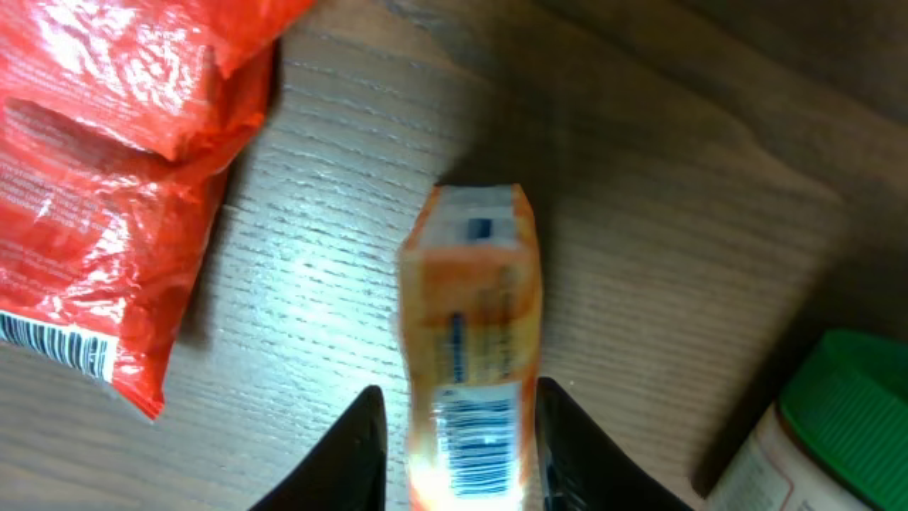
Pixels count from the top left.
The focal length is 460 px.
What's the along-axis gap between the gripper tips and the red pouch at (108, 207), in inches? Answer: 1.0
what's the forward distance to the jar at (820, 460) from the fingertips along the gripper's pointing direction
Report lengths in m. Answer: 0.008
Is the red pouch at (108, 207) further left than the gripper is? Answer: Yep.
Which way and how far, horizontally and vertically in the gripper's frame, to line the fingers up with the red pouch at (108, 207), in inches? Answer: 3.1 left, then 1.5 up
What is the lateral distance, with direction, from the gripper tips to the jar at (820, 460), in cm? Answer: 9.0 right
